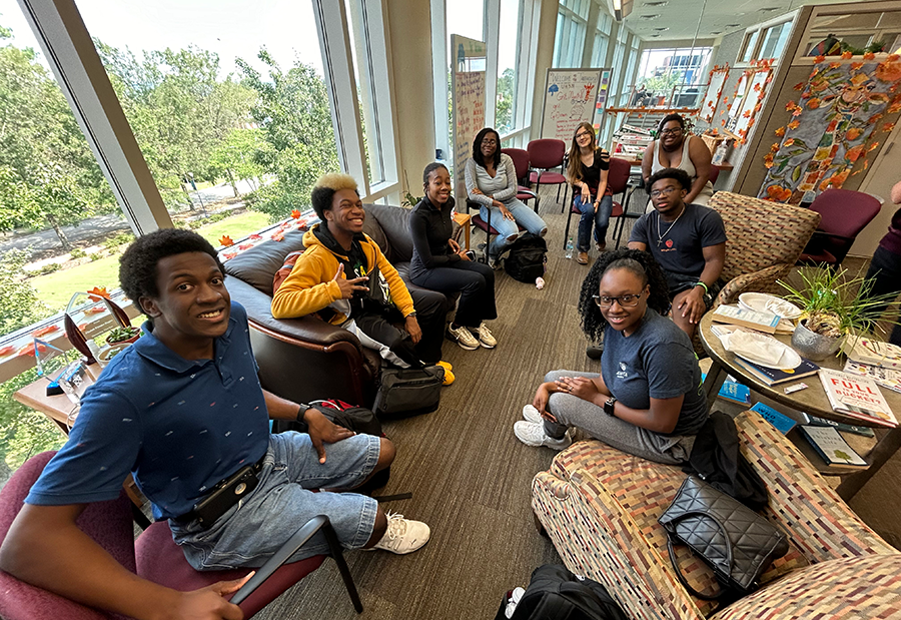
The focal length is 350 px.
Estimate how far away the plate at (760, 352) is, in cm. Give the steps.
Edges: (719, 337), (801, 362)
Real size ~ 33.8 cm
Size in pixels = sqrt((801 - 719)**2 + (362 - 337)**2) = 86 px
Depth = focal length * real size / size in pixels = 350 * 33.8 / 86 = 137.6 cm
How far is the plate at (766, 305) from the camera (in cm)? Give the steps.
Edges: (738, 297), (801, 312)
Real size ~ 29.9 cm
Size in pixels = sqrt((801 - 738)**2 + (312 - 297)**2) = 65 px
Depth = focal length * real size / size in pixels = 350 * 29.9 / 65 = 161.0 cm
